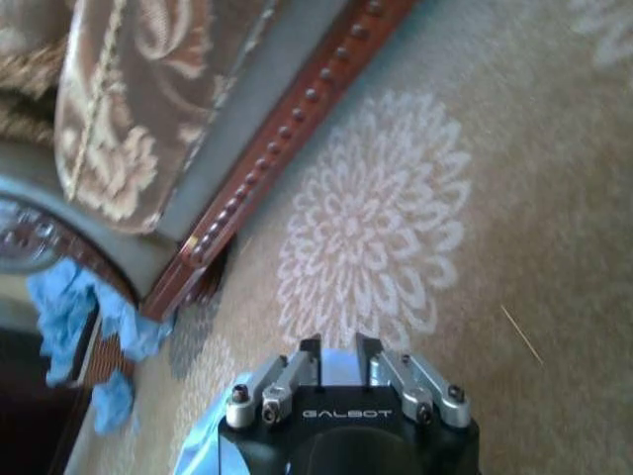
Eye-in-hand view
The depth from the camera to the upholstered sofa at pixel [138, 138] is 20.8 inches.
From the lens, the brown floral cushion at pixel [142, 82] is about 19.0 inches away.
